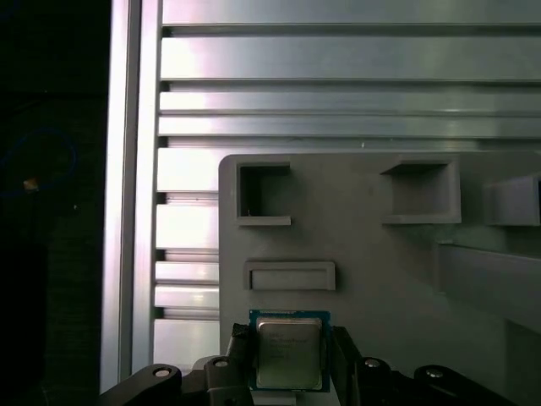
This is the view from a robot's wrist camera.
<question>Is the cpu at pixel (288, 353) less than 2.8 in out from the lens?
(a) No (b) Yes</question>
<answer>a</answer>
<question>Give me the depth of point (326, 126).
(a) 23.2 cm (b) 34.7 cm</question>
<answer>a</answer>
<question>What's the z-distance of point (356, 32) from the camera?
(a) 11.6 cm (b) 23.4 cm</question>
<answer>b</answer>
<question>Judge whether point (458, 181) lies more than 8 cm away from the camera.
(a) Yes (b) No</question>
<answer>a</answer>
